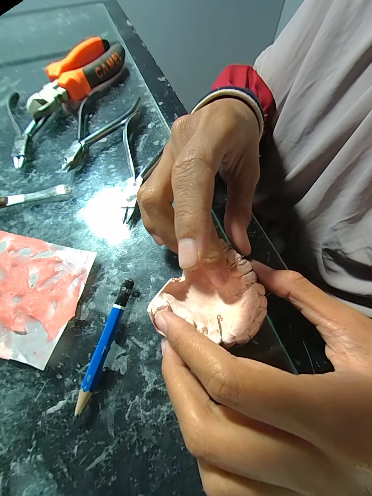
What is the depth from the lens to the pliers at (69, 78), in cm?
22.9
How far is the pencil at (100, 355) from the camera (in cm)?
11.9
